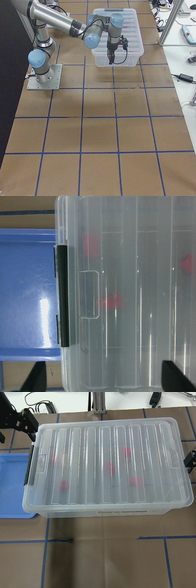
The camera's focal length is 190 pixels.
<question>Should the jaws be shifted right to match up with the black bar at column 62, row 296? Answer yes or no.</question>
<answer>no</answer>
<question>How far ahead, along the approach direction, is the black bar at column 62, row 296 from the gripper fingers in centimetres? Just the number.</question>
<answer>17.1</answer>
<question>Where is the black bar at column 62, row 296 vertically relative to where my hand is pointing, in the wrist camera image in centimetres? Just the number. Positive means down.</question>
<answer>-3.6</answer>
